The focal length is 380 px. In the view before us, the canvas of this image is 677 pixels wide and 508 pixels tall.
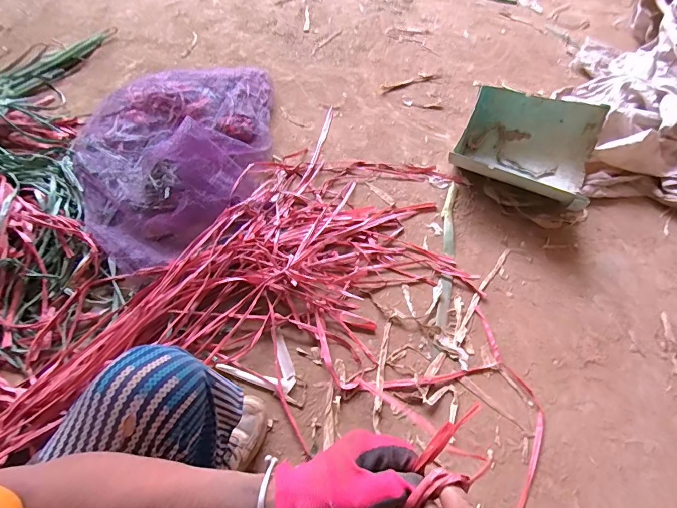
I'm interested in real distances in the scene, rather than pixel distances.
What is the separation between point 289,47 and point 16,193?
951mm

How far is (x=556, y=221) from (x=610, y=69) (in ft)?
2.45

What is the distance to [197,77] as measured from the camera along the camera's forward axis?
3.663ft

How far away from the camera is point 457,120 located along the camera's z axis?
1.20 m

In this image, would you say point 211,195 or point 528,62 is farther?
point 528,62

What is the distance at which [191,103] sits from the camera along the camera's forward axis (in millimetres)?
1068

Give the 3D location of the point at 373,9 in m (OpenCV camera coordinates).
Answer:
(0.139, -0.971, 1.500)

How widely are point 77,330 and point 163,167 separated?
1.434ft

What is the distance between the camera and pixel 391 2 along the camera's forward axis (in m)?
1.53

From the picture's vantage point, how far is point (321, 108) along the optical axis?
1.19 meters

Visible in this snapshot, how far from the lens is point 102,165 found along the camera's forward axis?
93.8 centimetres

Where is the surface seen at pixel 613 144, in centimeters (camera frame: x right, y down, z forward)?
(77.1, -30.6, 105.6)

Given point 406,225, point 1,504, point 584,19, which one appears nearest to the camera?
point 1,504

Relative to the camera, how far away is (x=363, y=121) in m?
1.18

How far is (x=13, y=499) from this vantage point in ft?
0.82

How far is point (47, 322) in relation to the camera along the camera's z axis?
0.79 metres

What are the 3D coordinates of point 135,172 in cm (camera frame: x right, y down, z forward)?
(-51.7, -20.8, 96.4)

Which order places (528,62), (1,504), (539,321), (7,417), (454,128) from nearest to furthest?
(1,504), (7,417), (539,321), (454,128), (528,62)

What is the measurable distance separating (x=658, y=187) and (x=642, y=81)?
0.36 metres

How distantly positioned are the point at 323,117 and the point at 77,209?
714 millimetres

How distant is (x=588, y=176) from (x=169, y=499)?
46.71 inches

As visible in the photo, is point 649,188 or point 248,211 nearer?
point 248,211

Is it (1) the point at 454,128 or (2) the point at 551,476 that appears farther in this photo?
(1) the point at 454,128
